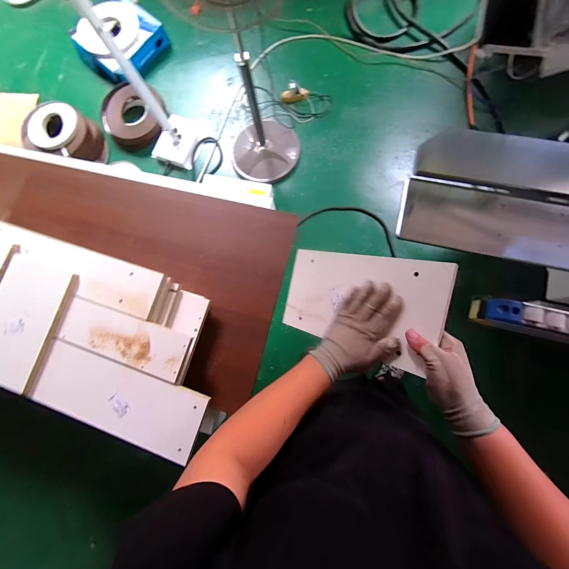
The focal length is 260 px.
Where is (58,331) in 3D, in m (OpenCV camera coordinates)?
(-0.548, 0.114, 0.626)

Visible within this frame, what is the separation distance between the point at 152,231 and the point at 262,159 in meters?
0.969

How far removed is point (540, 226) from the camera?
3.409ft

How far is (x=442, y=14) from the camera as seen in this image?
1609 millimetres

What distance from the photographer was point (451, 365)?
14.49 inches

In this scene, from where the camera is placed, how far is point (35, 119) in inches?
66.05

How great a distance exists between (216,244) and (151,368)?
0.366 metres

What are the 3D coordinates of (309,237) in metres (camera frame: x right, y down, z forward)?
(0.145, -0.274, 1.501)

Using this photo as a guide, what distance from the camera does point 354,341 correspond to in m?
0.446

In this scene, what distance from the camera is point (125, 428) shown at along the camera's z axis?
582 millimetres

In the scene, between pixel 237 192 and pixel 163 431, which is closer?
pixel 163 431

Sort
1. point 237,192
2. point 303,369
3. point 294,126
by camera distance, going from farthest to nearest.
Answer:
point 294,126, point 237,192, point 303,369

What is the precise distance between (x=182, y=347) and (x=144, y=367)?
0.334ft

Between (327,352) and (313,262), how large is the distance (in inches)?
8.27

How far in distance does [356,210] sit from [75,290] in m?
1.324

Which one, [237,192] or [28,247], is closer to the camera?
[28,247]

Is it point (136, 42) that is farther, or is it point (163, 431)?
point (136, 42)

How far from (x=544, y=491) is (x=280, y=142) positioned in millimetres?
1818

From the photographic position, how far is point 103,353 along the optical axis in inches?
24.17

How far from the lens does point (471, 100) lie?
156.0 cm

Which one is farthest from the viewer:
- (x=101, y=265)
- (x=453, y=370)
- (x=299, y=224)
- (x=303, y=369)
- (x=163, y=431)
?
(x=299, y=224)

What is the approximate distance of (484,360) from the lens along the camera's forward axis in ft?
4.587

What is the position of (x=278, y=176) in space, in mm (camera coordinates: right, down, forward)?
(-38, -664, 1578)
